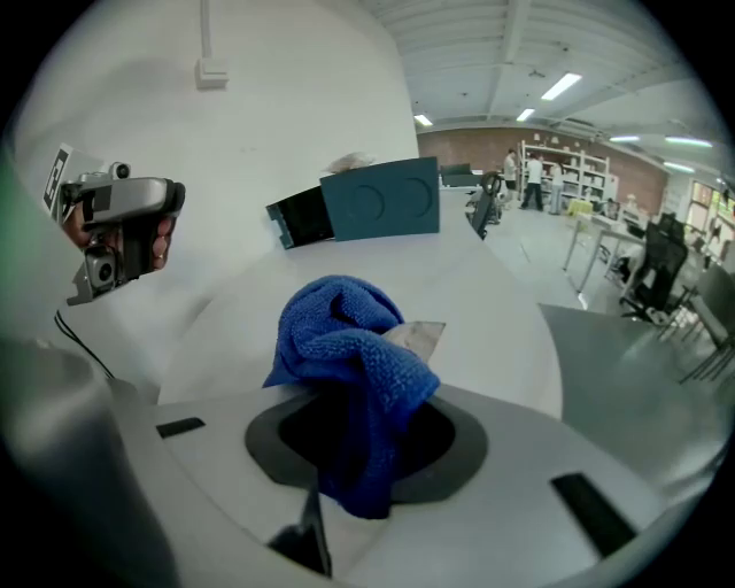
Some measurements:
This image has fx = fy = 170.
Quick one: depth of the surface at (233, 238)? around 0.393 meters
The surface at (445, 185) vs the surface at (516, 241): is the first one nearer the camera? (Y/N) N
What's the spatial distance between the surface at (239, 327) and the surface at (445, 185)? around 3.910 meters
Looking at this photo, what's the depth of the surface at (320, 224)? around 0.417 meters
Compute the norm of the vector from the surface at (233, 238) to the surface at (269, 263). around 0.139 meters
